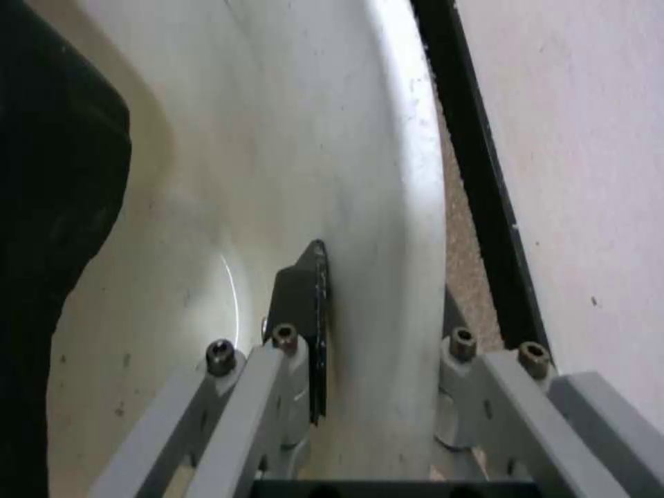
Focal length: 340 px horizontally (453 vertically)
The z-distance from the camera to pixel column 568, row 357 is 12.9 inches.
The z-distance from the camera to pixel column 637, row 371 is 10.6 inches.
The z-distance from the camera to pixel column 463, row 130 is 15.1 inches.
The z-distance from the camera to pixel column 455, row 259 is 15.1 inches.
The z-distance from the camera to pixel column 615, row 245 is 10.4 inches.
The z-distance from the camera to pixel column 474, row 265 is 15.4 inches.
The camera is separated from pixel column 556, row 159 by 11.6 inches.
